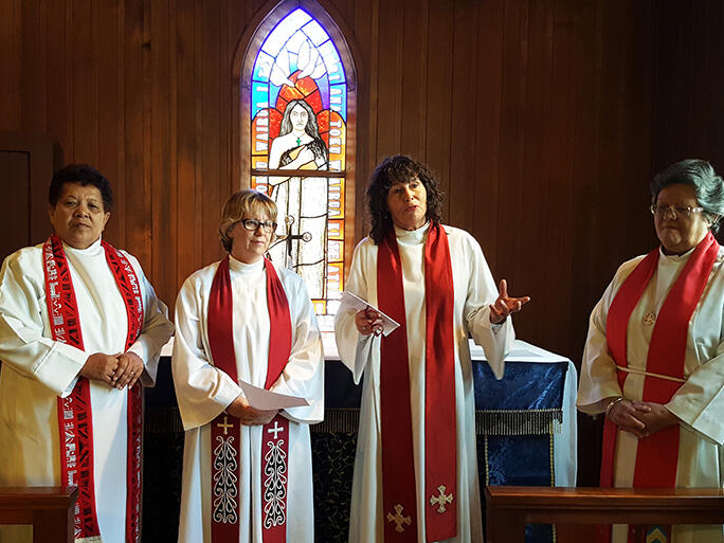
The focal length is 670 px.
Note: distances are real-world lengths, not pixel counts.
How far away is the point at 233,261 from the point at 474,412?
3.99 feet

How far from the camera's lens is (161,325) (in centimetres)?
281

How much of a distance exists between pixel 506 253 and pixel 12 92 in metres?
3.48

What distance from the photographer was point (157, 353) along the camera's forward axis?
9.00 feet

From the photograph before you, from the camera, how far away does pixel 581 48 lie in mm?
4683

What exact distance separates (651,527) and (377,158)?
120 inches

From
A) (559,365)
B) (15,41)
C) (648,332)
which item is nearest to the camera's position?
(648,332)

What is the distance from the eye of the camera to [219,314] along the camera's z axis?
255cm

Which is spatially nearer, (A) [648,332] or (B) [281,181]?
(A) [648,332]

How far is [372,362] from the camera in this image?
9.10 ft

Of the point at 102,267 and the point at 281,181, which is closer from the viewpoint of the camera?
the point at 102,267

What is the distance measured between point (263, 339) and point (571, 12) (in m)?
3.49

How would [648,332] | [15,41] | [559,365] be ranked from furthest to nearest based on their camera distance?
[15,41] > [559,365] > [648,332]

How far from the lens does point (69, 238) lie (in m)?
2.60

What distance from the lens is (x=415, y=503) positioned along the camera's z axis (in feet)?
8.90

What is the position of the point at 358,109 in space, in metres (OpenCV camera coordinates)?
(-0.03, -1.13, 4.71)

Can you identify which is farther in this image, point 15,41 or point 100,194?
point 15,41

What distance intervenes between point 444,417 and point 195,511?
3.35ft

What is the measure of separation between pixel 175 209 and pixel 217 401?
2472 millimetres

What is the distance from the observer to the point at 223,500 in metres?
2.49

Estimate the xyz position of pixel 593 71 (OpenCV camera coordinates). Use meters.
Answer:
(1.62, -1.40, 4.69)

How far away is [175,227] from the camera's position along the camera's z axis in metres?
4.60

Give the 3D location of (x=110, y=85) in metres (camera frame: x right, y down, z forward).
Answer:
(-1.68, -1.24, 4.52)
